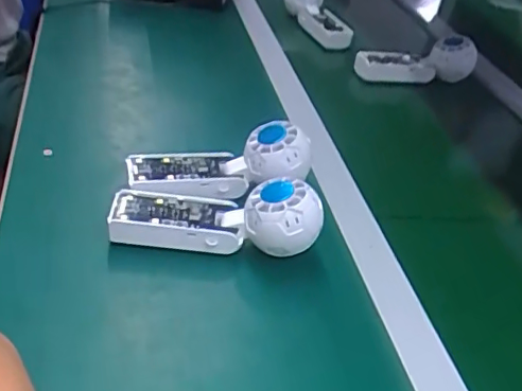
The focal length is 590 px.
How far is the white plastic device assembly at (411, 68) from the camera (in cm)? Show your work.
Endpoints: (355, 72), (477, 51)
True size ≈ 18.2 cm
Size in the image = √((477 - 355)² + (72 - 51)²) = 124 px
Distance from the camera = focal length · true size / size in the image = 590 · 18.2 / 124 = 86.6 cm
